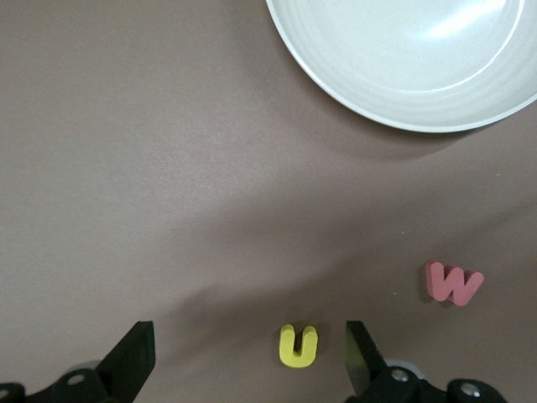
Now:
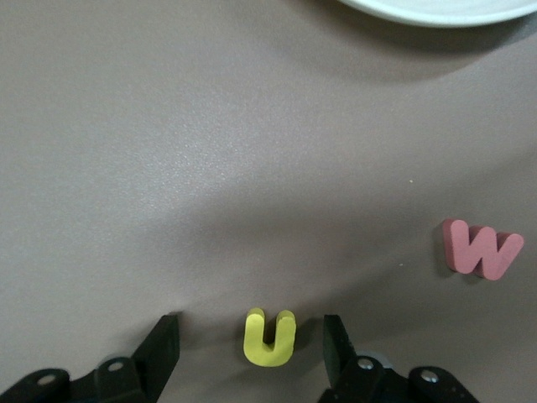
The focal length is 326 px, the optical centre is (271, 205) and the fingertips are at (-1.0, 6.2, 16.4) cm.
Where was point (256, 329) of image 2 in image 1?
[288, 340]
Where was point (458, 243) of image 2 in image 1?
[436, 279]
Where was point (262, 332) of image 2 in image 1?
[293, 343]
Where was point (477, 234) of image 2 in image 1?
[449, 272]
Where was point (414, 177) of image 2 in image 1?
[405, 229]
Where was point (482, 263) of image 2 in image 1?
[453, 293]
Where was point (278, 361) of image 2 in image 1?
[304, 363]
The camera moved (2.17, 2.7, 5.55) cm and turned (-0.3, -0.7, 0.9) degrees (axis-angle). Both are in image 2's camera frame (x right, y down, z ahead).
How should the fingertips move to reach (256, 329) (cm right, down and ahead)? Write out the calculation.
Same point in image 1: (288, 340)
Lens distortion: small
With the camera's turn undone = (288, 340) rotated by (0.3, 0.7, -0.9) degrees = (294, 338)
Parallax in x = 294 − 256 = 38 px
Pixels from centre = 294 − 271 = 23 px
Depth = (focal length × move right − pixels from centre × move ahead) / parallax = (326 × 2.17 − 23 × 5.55) / 38 = (707.42 − 127.65) / 38 = 579.77 / 38 = 15.3 cm
Right of the camera = (x − centre x) × depth / focal length = (256 − 271) × 15.3 / 326 = -0.7 cm
Down from the camera = (y − centre y) × depth / focal length = (329 − 205) × 15.3 / 326 = 5.8 cm
From the fingertips = (right, down, depth) − fingertips = (-0.7, 5.8, 15.3) − (-1.0, 6.2, 16.4) = (0.3, -0.4, -1.1) cm
If I closed now, would that point be between the fingertips? yes
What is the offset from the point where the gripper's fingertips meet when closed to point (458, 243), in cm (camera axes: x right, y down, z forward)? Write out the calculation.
Same point in image 1: (436, 279)
Lens distortion: small
With the camera's turn undone = (436, 279) rotated by (0.3, 0.7, -0.9) degrees = (442, 275)
Parallax in y = 275 − 243 = 32 px
Pixels from centre = 275 − 205 = 70 px
Depth = (focal length × move down − pixels from centre × move ahead) / parallax = (326 × 2.7 − 70 × 5.55) / 32 = (880.2 − 388.5) / 32 = 491.7 / 32 = 15.4 cm
Right of the camera = (x − centre x) × depth / focal length = (458 − 271) × 15.4 / 326 = 8.8 cm
Down from the camera = (y − centre y) × depth / focal length = (243 − 205) × 15.4 / 326 = 1.8 cm
From the fingertips = (right, down, depth) − fingertips = (8.8, 1.8, 15.4) − (-1.0, 6.2, 16.4) = (9.8, -4.4, -1.0) cm
If I closed now, would that point be between the fingertips? no
